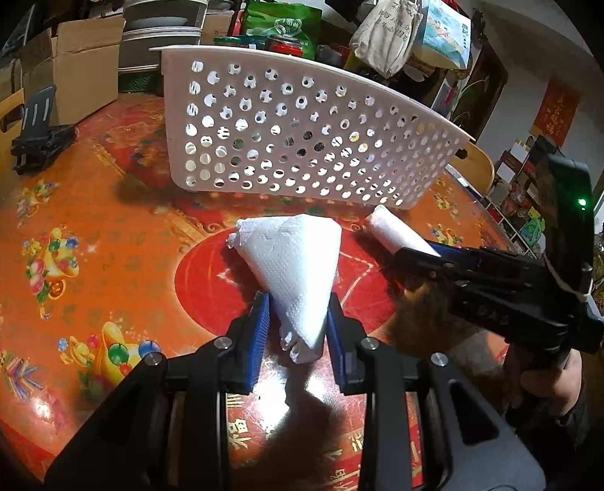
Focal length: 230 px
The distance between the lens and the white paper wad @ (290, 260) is 118 millimetres.
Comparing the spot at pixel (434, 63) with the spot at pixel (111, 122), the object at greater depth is the spot at pixel (434, 63).
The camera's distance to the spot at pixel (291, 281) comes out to 113 millimetres.
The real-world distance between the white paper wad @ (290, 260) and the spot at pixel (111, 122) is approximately 402 millimetres.
